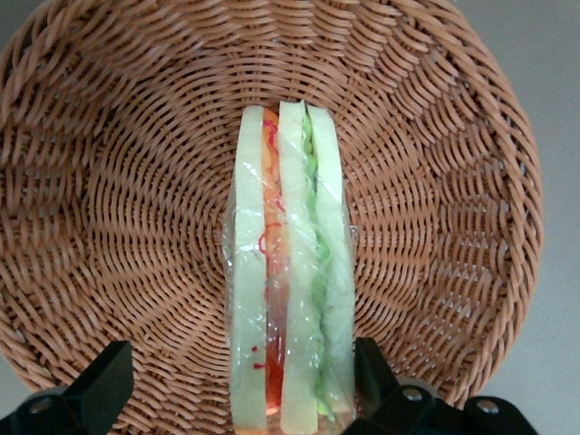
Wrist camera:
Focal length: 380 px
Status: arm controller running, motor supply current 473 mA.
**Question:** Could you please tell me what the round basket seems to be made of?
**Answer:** It seems to be made of woven brown wicker.

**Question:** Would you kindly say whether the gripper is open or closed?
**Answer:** The gripper is open, with its two black fingers well apart.

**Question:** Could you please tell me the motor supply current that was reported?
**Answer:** The reported motor supply current is 473 mA.

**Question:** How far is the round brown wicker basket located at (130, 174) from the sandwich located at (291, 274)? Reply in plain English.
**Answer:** The real-world distance between the round brown wicker basket located at (130, 174) and the sandwich located at (291, 274) is approximately 13.2 cm.

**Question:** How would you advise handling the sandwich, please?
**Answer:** Grip it gently, without squashing it.

